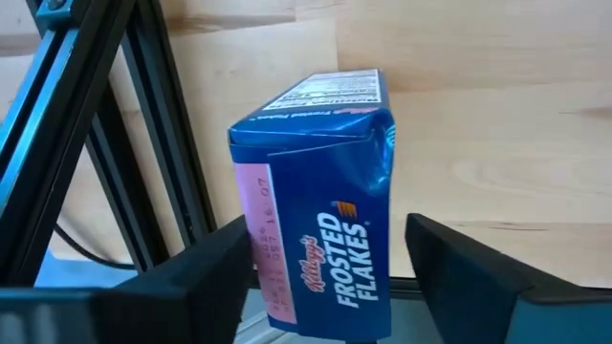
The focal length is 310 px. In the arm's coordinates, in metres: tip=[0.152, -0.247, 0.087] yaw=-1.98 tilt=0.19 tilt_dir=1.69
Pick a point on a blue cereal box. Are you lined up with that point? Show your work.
Blue cereal box: at (320, 195)
Going straight down, the gripper lands at: (336, 228)
Gap right in the picture ≈ -0.003 m
Gap up in the picture ≈ 0.026 m
Picture right, in the arm's axes = (cos(yaw), sin(yaw)) = (cos(-1.98), sin(-1.98)) = (-0.398, -0.917)
Picture up, in the arm's axes = (-sin(yaw), cos(yaw)) = (0.917, -0.398)
Move = gap right × picture right + gap up × picture up = -0.003 × (-0.398, -0.917) + 0.026 × (0.917, -0.398) = (0.025, -0.008) m
Target = tip + move = (0.152, -0.247) + (0.025, -0.008) = (0.177, -0.255) m
Length of the move = √(0.025² + (-0.008)²) = 0.026 m
Lined up (within 0.02 m)? 0.026 ≥ 0.02, so no
